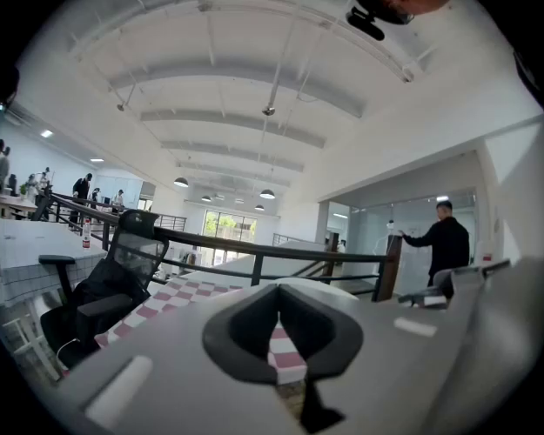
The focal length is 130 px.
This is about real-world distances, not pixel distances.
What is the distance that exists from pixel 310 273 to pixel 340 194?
188.0cm

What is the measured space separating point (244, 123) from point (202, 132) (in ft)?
5.05

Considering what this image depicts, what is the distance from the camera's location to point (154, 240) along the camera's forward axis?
663 millimetres

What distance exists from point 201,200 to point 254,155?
11.238 feet

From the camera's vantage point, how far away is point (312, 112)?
2366 millimetres

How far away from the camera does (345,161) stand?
236.5 cm

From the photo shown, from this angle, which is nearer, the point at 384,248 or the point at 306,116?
the point at 306,116

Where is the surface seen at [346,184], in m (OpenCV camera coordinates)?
(1.461, -0.644, 2.326)

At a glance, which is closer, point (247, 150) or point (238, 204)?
point (247, 150)

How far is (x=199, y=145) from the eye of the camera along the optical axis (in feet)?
13.05

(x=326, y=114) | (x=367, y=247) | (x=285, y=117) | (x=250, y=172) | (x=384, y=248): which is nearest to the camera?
(x=326, y=114)

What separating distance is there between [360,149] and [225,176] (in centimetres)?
546.7

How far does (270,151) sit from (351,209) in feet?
11.09

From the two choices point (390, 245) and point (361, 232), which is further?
point (361, 232)

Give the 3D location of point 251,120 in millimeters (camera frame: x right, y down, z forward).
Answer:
(-521, -2506, 2930)

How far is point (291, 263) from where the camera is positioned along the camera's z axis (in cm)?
242.9

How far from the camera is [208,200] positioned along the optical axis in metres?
5.77

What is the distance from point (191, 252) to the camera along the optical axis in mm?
5952

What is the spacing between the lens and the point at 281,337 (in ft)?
1.30

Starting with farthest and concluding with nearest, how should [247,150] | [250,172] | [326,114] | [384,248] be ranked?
1. [250,172]
2. [247,150]
3. [384,248]
4. [326,114]

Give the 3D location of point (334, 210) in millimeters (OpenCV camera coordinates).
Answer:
(2252, -240, 4448)

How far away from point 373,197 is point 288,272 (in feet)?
8.85

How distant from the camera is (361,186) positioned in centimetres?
213.6
